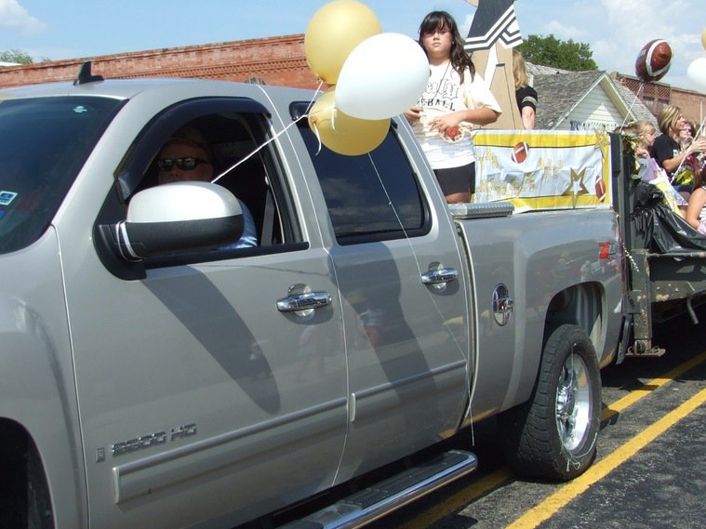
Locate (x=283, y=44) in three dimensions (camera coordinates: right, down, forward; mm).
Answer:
(-1352, -4273, 19691)

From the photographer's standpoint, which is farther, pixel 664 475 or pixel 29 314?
pixel 664 475

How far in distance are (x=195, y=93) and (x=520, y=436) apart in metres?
2.60

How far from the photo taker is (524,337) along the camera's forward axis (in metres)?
4.71

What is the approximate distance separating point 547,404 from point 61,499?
297cm

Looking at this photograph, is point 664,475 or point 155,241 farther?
point 664,475

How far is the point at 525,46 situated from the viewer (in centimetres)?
7501

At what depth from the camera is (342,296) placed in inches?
139

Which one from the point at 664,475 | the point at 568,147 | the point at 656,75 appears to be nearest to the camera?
the point at 664,475

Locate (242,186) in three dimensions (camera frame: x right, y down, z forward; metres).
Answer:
(-0.42, -0.30, 3.84)

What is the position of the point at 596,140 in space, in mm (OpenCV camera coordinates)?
(1722, -874, 7169)

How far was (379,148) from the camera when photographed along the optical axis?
4236 millimetres

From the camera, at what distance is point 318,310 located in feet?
11.2

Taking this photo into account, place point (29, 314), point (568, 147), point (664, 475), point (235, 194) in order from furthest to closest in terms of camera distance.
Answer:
point (568, 147)
point (664, 475)
point (235, 194)
point (29, 314)

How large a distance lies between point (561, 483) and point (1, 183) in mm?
3473

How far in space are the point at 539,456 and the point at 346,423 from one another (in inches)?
73.6

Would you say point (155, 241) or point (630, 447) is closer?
point (155, 241)

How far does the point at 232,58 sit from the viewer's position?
20150mm

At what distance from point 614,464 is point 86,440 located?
12.6 feet

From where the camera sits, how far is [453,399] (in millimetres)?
4192

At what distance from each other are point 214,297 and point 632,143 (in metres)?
5.07

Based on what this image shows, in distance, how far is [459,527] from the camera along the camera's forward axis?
4.74 meters

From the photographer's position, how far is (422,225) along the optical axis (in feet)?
13.8
